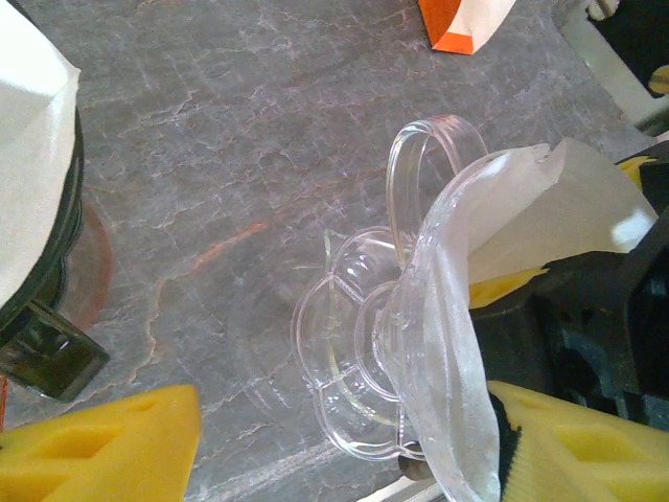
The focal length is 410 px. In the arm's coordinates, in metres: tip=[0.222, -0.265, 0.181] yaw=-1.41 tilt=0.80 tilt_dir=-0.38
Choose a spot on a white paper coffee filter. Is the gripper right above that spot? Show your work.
White paper coffee filter: pixel (38, 78)
Spot straight below the gripper: (203, 365)
Offset right in the picture ≈ -0.063 m
Offset up in the picture ≈ 0.062 m
Picture right, in the arm's axes = (cos(yaw), sin(yaw)) = (cos(-1.41), sin(-1.41)) = (0.160, -0.987)
Picture up, in the arm's axes = (-sin(yaw), cos(yaw)) = (0.987, 0.160)
Move = offset right × picture right + offset up × picture up = -0.063 × (0.160, -0.987) + 0.062 × (0.987, 0.160) = (0.051, 0.072) m
Goal = tip + move = (0.222, -0.265) + (0.051, 0.072) = (0.273, -0.193) m
Length of the move = √(0.051² + 0.072²) = 0.088 m
Lined up (within 0.02 m)? 0.088 ≥ 0.02, so no
